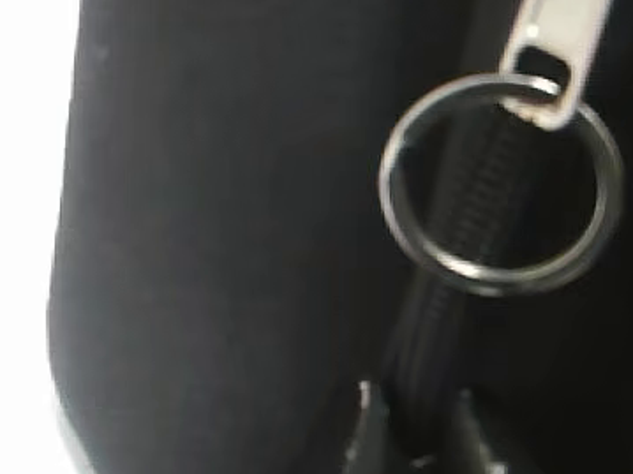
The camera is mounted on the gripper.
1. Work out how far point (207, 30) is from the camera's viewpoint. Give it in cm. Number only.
13.7
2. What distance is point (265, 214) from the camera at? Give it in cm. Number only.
14.4
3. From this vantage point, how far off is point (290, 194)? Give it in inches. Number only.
5.6
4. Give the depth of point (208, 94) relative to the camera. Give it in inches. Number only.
5.5
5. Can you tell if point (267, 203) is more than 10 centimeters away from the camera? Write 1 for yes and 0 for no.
1
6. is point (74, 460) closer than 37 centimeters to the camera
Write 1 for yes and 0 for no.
1
